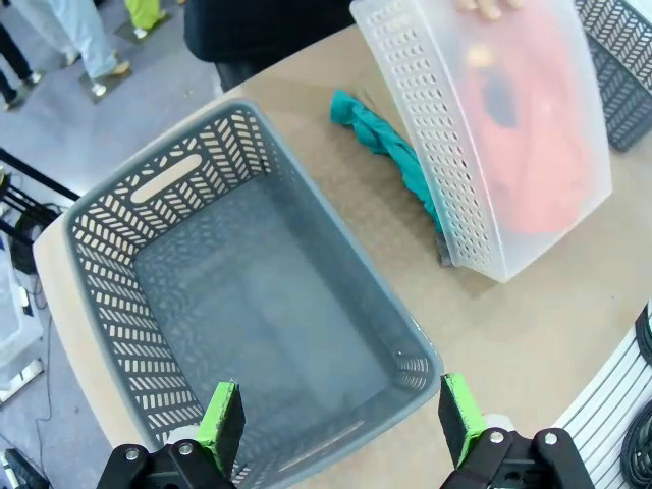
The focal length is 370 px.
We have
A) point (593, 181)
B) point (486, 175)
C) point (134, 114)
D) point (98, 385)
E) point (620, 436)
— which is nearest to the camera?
point (486, 175)

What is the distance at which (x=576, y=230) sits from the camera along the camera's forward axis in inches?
15.61

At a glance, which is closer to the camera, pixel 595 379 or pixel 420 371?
pixel 420 371

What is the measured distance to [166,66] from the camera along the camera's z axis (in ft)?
5.284

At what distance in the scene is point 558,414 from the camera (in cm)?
34.3

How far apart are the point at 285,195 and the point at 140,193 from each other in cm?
16.2

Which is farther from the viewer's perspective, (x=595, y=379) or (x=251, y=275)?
(x=595, y=379)

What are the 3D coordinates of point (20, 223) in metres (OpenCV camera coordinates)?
(-1.574, -0.198, 1.385)

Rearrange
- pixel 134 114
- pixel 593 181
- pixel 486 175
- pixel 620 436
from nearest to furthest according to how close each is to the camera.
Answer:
pixel 486 175
pixel 593 181
pixel 620 436
pixel 134 114

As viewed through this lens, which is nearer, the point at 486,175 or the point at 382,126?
the point at 486,175

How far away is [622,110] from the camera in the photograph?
0.366 meters

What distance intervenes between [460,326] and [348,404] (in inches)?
5.71

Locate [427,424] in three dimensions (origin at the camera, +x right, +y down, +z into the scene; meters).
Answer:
(0.100, 0.169, 0.350)

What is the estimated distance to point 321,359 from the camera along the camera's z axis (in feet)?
1.221

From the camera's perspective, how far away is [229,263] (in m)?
0.401

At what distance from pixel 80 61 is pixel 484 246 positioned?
2556mm

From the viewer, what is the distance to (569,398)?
34.6 cm

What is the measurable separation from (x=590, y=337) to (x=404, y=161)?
308 mm

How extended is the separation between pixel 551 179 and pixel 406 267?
17.8cm

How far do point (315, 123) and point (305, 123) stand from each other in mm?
13

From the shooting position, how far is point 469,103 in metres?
0.235

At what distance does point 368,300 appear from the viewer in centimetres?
33.1

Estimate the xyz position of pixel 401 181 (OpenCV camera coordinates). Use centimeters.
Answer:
(8.3, -9.5, 42.1)
